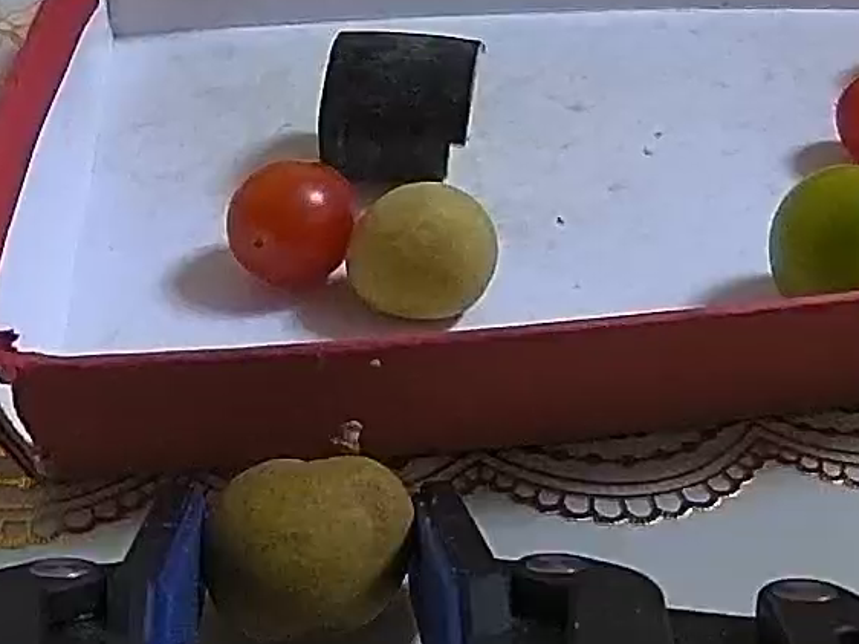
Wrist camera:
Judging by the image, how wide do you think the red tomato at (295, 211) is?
2.5 cm
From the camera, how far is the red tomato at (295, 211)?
22.5 cm
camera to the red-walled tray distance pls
32.0 cm
